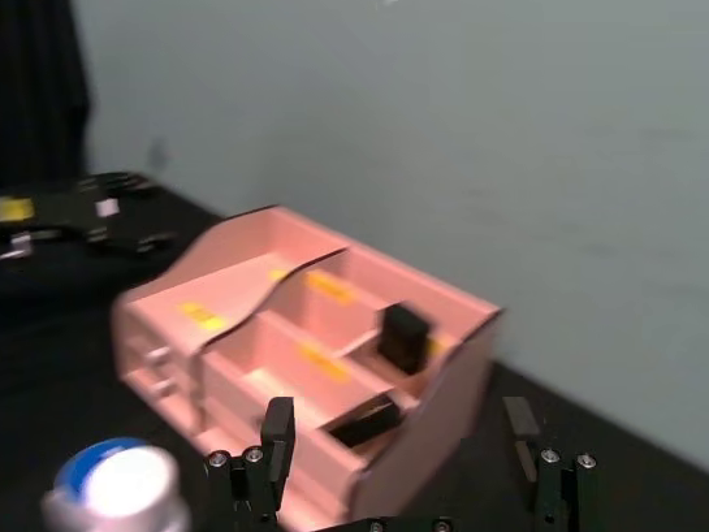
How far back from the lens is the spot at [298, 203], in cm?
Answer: Approx. 74.3 centimetres
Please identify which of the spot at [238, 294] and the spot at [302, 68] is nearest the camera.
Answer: The spot at [238, 294]
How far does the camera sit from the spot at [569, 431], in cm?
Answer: Approx. 49.2 centimetres
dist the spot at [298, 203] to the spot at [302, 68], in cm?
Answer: Approx. 18.6 centimetres
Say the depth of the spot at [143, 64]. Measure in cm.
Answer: Approx. 89.3 centimetres
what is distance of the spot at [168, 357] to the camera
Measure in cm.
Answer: Approx. 44.5 centimetres
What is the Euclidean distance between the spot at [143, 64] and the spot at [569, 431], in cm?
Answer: Approx. 86.9 centimetres
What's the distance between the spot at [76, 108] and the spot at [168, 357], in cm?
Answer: Approx. 81.0 centimetres
